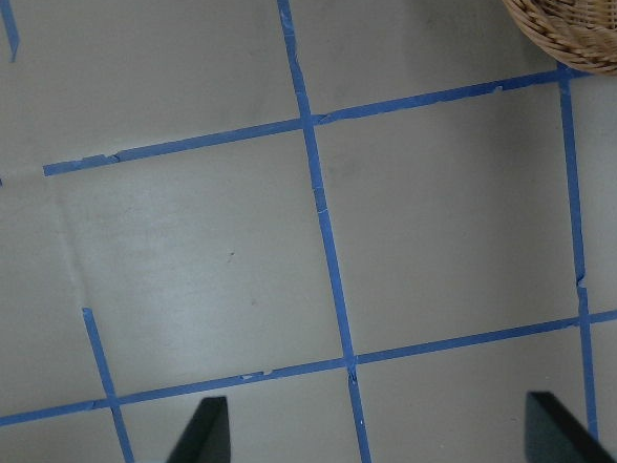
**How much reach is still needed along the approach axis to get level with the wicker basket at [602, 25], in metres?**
0.281 metres from the fingertips.

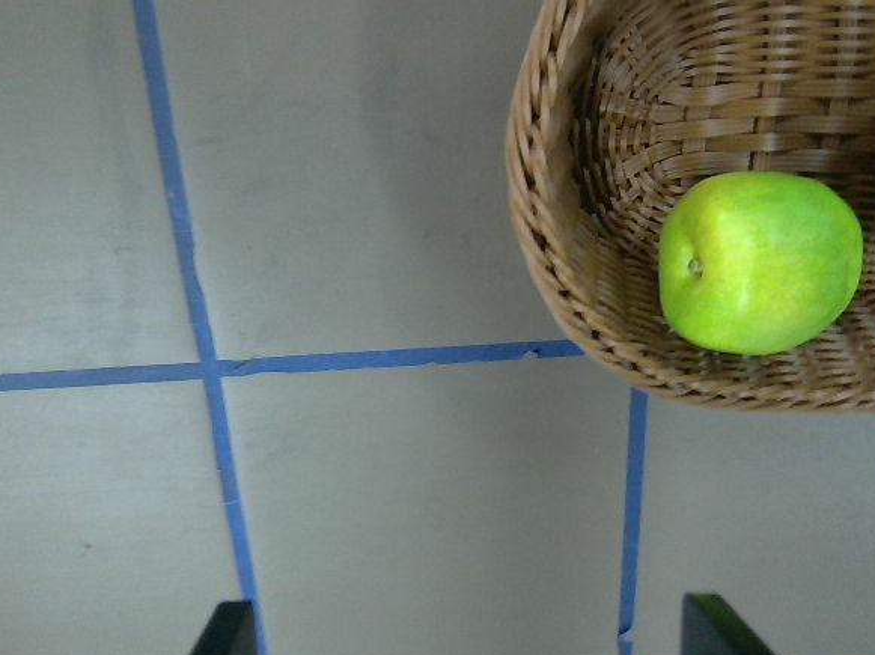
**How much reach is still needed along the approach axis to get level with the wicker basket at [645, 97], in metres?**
0.189 metres from the fingertips.

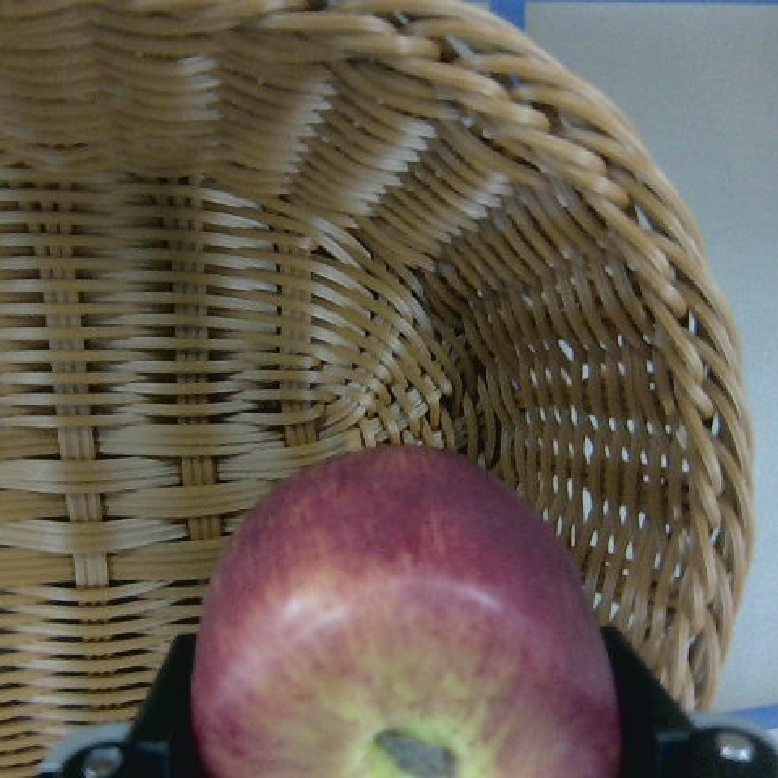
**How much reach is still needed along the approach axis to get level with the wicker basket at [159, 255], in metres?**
0.044 metres from the fingertips.

